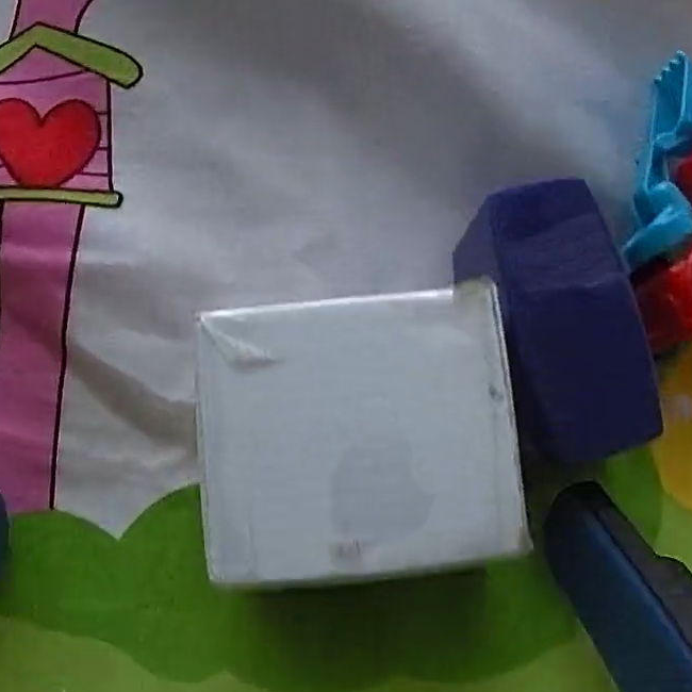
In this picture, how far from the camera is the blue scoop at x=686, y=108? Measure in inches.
~4.5 inches

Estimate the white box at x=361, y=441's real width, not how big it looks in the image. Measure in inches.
~1.7 inches

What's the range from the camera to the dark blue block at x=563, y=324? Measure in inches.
~3.9 inches

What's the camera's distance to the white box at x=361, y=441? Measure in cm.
~8.5 centimeters

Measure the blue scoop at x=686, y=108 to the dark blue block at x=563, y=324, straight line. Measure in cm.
~6.2 centimeters

